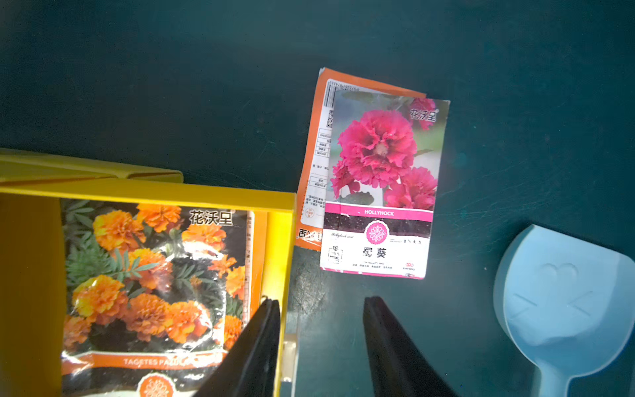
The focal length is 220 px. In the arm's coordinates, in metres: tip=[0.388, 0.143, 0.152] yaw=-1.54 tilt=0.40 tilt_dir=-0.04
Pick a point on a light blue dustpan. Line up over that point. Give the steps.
Light blue dustpan: pixel (566, 291)
Going straight down, the gripper lands at: (318, 231)
Gap right in the image ≈ 0.281 m
Gap up in the image ≈ -0.065 m
Image right, in the arm's axes = (cos(yaw), sin(yaw)) = (cos(-1.54), sin(-1.54)) = (0.031, -1.000)
Image up, in the arm's axes = (-sin(yaw), cos(yaw)) = (1.000, 0.031)
Move = gap right × image right + gap up × image up = 0.281 × (0.031, -1.000) + (-0.065) × (1.000, 0.031) = (-0.056, -0.283) m
New position = tip + move = (0.388, 0.143) + (-0.056, -0.283) = (0.332, -0.140) m
Distance to move = √((-0.056)² + (-0.283)²) = 0.288 m
Lined up before moving (within 0.02 m)? 0.288 ≥ 0.02, so no
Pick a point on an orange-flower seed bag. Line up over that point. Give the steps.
Orange-flower seed bag: pixel (151, 275)
Going straight down, the gripper lands at: (318, 231)
Gap right in the image ≈ -0.111 m
Gap up in the image ≈ -0.006 m
Image right, in the arm's axes = (cos(yaw), sin(yaw)) = (cos(-1.54), sin(-1.54)) = (0.031, -1.000)
Image up, in the arm's axes = (-sin(yaw), cos(yaw)) = (1.000, 0.031)
Move = gap right × image right + gap up × image up = -0.111 × (0.031, -1.000) + (-0.006) × (1.000, 0.031) = (-0.009, 0.111) m
New position = tip + move = (0.388, 0.143) + (-0.009, 0.111) = (0.379, 0.254) m
Distance to move = √((-0.009)² + 0.111²) = 0.111 m
Lined up before moving (within 0.02 m)? 0.111 ≥ 0.02, so no
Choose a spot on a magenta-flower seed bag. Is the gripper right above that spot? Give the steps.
Magenta-flower seed bag: pixel (377, 179)
Going straight down, the gripper lands at: (318, 231)
Gap right in the image ≈ 0.062 m
Gap up in the image ≈ 0.052 m
Image right, in the arm's axes = (cos(yaw), sin(yaw)) = (cos(-1.54), sin(-1.54)) = (0.031, -1.000)
Image up, in the arm's axes = (-sin(yaw), cos(yaw)) = (1.000, 0.031)
Move = gap right × image right + gap up × image up = 0.062 × (0.031, -1.000) + 0.052 × (1.000, 0.031) = (0.054, -0.060) m
New position = tip + move = (0.388, 0.143) + (0.054, -0.060) = (0.442, 0.083) m
Distance to move = √(0.054² + (-0.060)²) = 0.081 m
Lined up (within 0.02 m)? 0.081 ≥ 0.02, so no
